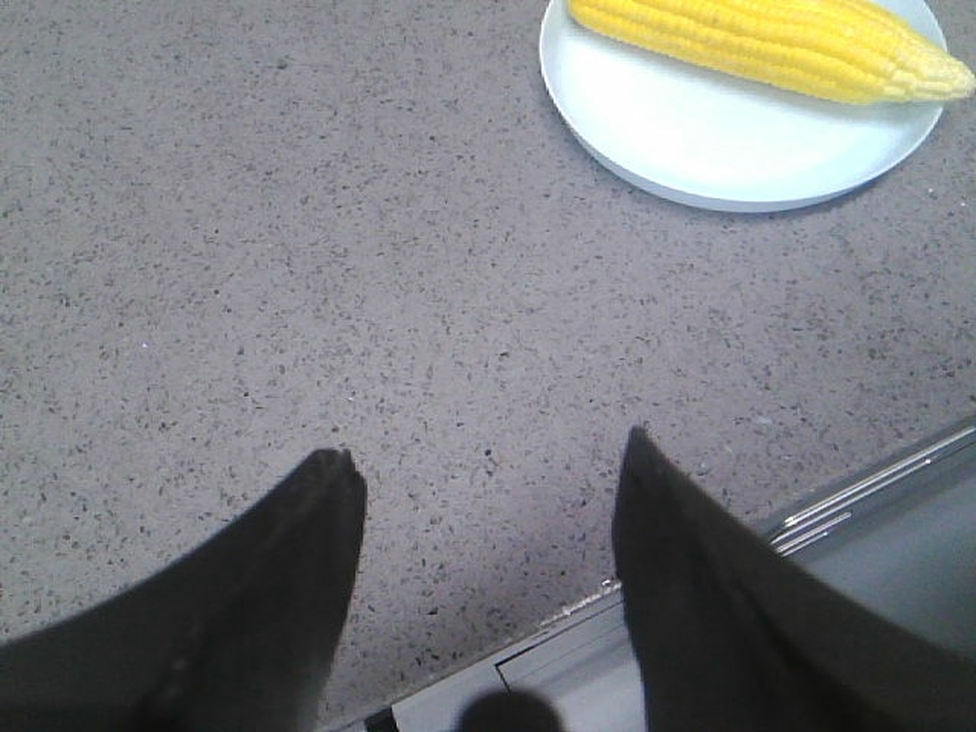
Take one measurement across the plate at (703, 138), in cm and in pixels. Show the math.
True size ~ 14.8 cm
Edges: (545, 80), (883, 173)
Size in the image = sqrt((883 - 545)**2 + (173 - 80)**2) = 351 px
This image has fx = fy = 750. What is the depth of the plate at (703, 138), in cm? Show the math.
Distance = focal length * true size / size in the image = 750 * 14.8 / 351 = 31.6 cm
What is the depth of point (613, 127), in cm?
34.7
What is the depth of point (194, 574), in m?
0.081
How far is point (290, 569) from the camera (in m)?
0.091
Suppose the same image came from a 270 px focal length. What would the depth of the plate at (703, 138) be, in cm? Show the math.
Distance = focal length * true size / size in the image = 270 * 14.8 / 351 = 11.4 cm
